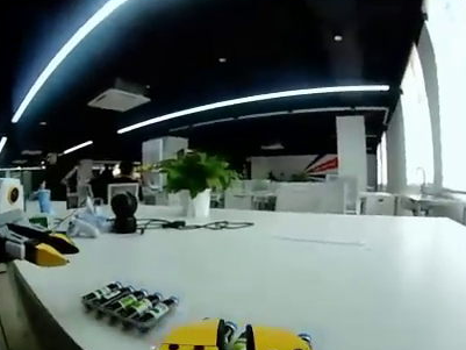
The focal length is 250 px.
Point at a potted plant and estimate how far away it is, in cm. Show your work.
Location: (193, 172)
Edges: (179, 192), (223, 159)
Size in pixels = sqrt((223 - 179)**2 + (192 - 159)**2) = 55 px
True size ~ 25.5 cm
Depth = focal length * true size / size in pixels = 250 * 25.5 / 55 = 115.9 cm
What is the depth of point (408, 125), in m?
3.11
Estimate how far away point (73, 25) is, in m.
1.84
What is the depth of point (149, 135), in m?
5.97
